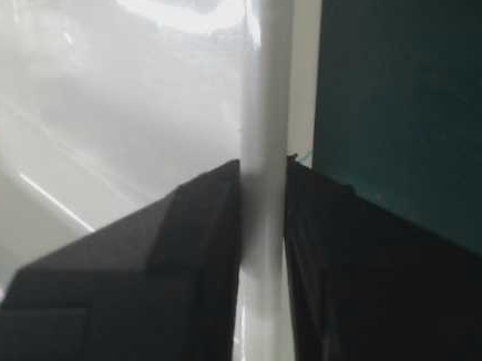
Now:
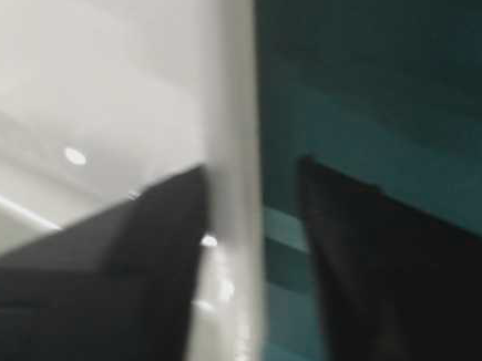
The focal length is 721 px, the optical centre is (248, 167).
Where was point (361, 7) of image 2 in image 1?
[443, 4]
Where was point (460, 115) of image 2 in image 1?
out of view
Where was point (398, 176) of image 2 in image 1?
[470, 218]
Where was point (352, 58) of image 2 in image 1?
[429, 66]
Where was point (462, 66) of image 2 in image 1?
out of view
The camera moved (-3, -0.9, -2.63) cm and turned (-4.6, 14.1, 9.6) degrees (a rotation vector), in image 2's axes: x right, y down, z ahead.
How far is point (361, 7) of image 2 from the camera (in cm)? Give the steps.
Match in image 1: (443, 4)
Lens distortion: small
Corrected for the turn = (443, 4) rotated by (4.6, -14.1, -9.6) degrees = (230, -68)
Shift in x = 230 − 361 = -131 px
Pixels from centre = 230 − 248 = -18 px
Depth = (focal length × move right − pixels from centre × move ahead) ÷ shift = (721 × (-3) − (-18) × (-2.63)) ÷ (-131) = (-2163 − 47.34) ÷ (-131) = -2210.34 ÷ (-131) = 16.9 cm
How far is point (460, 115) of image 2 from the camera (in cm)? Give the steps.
Match in image 1: out of view, so can't triangulate
Depth by eye ≈ 16.9 cm
